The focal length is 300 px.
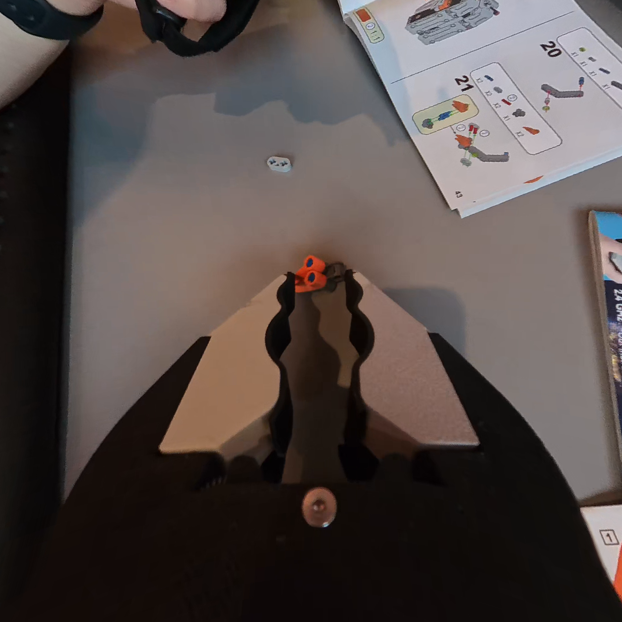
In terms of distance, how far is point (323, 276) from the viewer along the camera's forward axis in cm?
15.2

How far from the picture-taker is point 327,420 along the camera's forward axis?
0.140 m

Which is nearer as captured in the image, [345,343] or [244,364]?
[244,364]

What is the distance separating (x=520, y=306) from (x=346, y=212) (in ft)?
0.331

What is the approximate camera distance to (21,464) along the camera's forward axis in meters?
0.152

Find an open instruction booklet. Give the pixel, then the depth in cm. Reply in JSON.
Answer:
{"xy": [506, 63], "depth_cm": 16.7}

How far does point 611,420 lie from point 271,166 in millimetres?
211

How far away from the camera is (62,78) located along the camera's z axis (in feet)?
0.837

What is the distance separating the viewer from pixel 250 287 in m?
0.169

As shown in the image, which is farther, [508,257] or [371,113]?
[371,113]

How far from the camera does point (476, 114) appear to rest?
164 millimetres

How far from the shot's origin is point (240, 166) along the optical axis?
19.4cm

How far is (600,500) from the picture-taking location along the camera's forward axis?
109mm

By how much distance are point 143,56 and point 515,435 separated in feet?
1.186

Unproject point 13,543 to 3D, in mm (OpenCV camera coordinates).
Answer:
(-131, 102, 142)

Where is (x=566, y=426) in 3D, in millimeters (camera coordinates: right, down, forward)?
(105, 46, 117)

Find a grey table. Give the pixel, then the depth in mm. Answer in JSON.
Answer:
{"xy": [201, 216], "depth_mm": 190}

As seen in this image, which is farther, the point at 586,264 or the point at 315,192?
the point at 315,192

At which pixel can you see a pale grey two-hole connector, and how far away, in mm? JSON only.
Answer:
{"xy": [279, 163], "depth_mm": 184}

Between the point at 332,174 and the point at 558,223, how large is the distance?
0.403 ft
